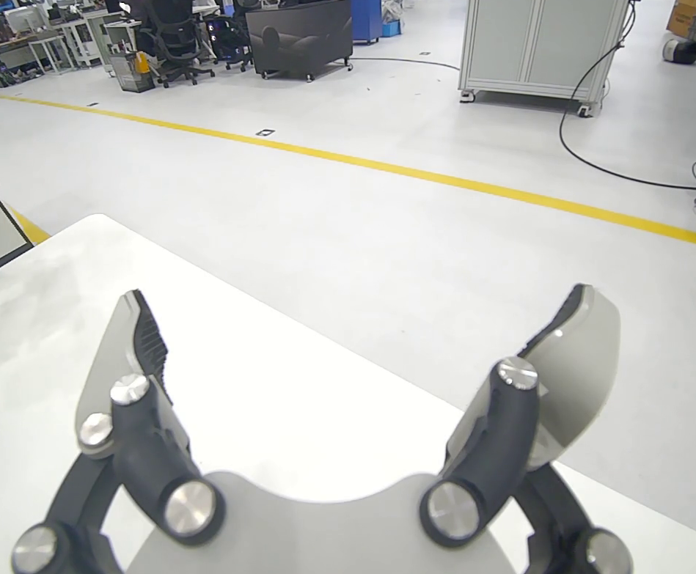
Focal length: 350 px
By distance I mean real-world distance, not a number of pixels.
Next, the distance between the spot at (648, 142) and the spot at (639, 261).
approximately 1.25 m

I'd like the distance from the camera to the spot at (389, 135).
approximately 2.30 m

How distant is the spot at (685, 132) from the spot at (492, 394)?
approximately 3.12 m

If I'm looking through this camera, how far away is the spot at (685, 132)?
approximately 2.09 m

